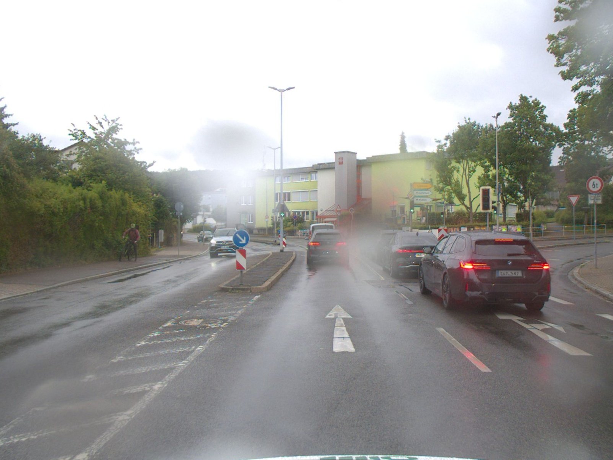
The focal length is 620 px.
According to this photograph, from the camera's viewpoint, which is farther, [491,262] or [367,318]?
[491,262]

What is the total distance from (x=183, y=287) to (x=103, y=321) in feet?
15.5

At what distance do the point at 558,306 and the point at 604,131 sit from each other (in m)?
14.2

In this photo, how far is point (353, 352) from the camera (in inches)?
300

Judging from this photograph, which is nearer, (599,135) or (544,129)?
(599,135)

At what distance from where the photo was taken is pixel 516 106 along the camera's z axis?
66.2m

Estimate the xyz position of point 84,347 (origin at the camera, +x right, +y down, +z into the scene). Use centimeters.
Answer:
(-293, 147, 834)

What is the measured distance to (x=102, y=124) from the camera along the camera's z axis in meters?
57.0

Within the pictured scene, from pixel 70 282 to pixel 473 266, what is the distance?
12874 millimetres

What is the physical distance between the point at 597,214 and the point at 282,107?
4346cm

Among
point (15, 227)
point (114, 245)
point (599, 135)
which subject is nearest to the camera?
point (15, 227)

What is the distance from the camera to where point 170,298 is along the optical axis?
598 inches

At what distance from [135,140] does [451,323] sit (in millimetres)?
52408

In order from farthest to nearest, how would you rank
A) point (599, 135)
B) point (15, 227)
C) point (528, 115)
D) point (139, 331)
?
1. point (528, 115)
2. point (599, 135)
3. point (15, 227)
4. point (139, 331)

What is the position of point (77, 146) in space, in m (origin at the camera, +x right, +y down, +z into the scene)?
(-22.68, -7.87, 62.55)

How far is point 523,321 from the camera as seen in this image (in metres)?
10.9

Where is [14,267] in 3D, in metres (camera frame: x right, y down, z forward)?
(-9.75, 1.21, 21.21)

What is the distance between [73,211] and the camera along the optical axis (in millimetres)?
25322

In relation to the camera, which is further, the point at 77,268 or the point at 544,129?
the point at 544,129

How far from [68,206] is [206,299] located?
13.8 meters

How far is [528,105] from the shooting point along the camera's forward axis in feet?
220

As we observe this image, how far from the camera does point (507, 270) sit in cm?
1107

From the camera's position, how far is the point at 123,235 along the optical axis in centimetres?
3322
